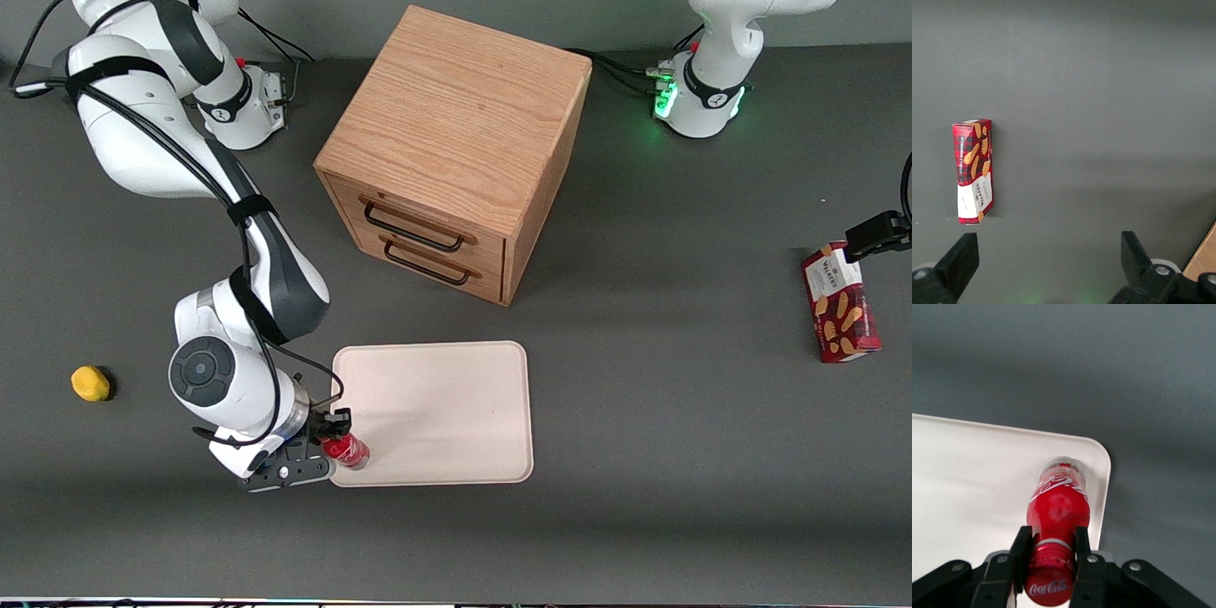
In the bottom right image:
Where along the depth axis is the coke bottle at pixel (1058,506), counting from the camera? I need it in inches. ~6.1 inches
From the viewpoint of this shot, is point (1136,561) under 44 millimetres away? no
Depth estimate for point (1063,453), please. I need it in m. ~0.312 metres
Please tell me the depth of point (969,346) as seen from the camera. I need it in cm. ~31.5 centimetres
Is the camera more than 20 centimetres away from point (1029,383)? yes
